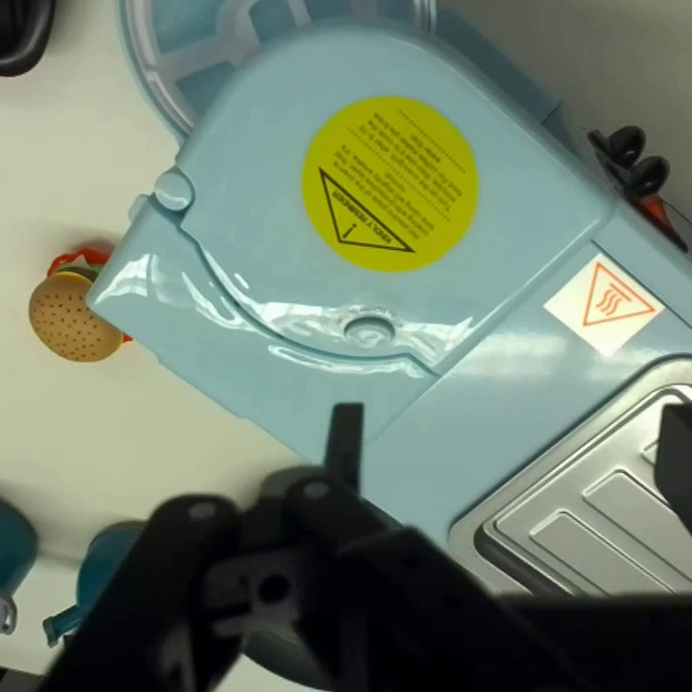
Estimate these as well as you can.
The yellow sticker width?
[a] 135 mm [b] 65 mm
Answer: b
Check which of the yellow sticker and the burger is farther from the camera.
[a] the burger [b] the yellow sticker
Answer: a
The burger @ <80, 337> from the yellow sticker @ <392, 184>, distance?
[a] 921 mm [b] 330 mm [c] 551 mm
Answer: b
